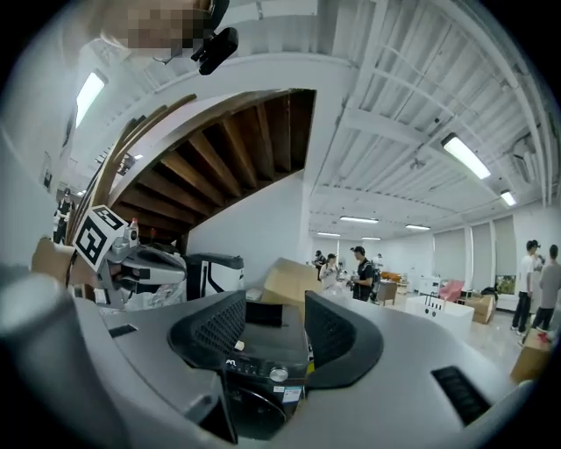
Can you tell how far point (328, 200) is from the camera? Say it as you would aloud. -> Three hundred seventeen centimetres.
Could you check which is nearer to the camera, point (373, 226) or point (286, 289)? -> Point (286, 289).
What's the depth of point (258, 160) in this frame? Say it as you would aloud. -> One hundred forty-four centimetres.
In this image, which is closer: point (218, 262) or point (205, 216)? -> Point (218, 262).
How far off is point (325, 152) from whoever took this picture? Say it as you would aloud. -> One hundred thirty-four centimetres.
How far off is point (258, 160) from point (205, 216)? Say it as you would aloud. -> One hundred eleven centimetres.
